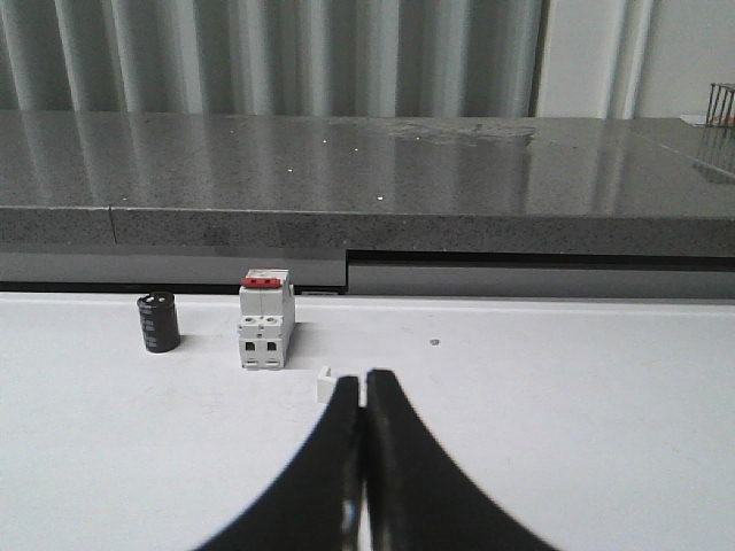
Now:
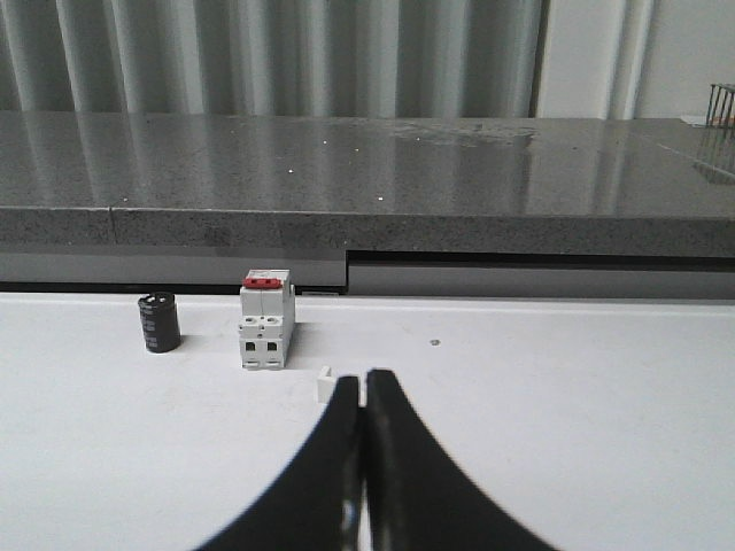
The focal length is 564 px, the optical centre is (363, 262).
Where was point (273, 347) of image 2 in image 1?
[273, 347]
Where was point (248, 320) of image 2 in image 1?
[247, 320]
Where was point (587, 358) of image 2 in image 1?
[587, 358]
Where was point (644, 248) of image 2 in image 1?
[644, 248]
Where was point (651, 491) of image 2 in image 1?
[652, 491]
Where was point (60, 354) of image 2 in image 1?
[59, 354]
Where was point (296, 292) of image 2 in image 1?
[296, 291]
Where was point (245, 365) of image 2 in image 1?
[244, 365]
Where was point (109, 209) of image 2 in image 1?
[108, 209]
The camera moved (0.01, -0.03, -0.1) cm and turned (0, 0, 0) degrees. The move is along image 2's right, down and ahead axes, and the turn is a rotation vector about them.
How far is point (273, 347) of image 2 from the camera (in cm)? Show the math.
In image 1: (273, 347)
Lens distortion: small
Corrected for the turn = (273, 347) rotated by (0, 0, 0) degrees = (273, 347)
Disparity in x = 273 - 273 = 0 px, too small to triangulate
Depth by eye ≈ 46.4 cm
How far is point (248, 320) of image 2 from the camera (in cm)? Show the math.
In image 1: (247, 320)
Lens distortion: small
Corrected for the turn = (247, 320) rotated by (0, 0, 0) degrees = (247, 320)
Disparity in x = 247 - 248 = -1 px, too small to triangulate
Depth by eye ≈ 46.7 cm
